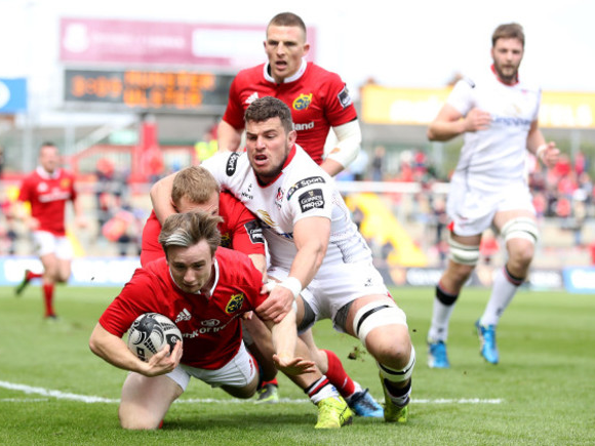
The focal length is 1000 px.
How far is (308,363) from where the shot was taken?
4785 mm

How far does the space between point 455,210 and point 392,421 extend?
3515mm

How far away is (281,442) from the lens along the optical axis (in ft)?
16.2

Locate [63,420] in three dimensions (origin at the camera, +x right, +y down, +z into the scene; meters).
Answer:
(-1.33, 1.13, 5.74)

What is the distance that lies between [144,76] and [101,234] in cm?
565

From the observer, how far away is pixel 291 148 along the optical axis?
565 centimetres

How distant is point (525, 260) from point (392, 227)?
16104mm

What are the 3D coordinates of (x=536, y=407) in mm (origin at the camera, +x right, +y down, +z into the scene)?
(1523, 1179, 6400)

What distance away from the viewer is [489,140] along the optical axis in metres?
8.75

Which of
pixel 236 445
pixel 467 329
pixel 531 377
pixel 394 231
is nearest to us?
pixel 236 445

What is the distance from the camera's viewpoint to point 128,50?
102 ft

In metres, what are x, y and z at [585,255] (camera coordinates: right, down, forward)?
(7.15, 0.82, 24.90)

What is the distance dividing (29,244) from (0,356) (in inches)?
601

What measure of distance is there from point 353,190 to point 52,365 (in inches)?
647

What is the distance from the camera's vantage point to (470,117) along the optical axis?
26.8 feet

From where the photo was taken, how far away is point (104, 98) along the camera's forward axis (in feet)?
90.3

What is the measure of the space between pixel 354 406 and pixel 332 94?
7.67ft

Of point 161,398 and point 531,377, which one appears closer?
point 161,398

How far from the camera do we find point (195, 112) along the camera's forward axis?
27818 millimetres

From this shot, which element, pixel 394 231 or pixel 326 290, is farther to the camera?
pixel 394 231

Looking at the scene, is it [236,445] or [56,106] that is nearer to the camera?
[236,445]

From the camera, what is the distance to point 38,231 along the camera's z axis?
14.2m

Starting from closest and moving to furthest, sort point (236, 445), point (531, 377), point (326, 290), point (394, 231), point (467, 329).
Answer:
point (236, 445) < point (326, 290) < point (531, 377) < point (467, 329) < point (394, 231)
